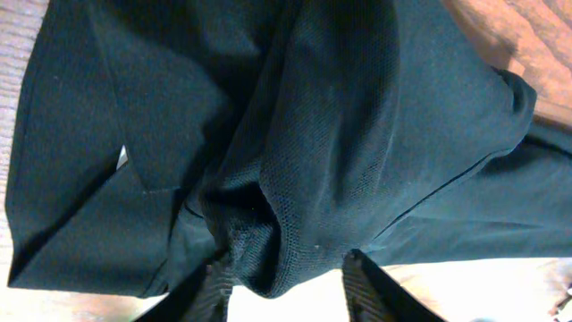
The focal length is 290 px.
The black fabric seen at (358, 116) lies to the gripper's right.
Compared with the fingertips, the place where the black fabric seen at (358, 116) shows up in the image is higher.
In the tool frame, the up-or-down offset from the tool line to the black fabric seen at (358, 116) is 40 mm up.
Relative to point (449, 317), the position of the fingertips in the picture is higher.
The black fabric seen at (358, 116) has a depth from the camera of 107 mm.
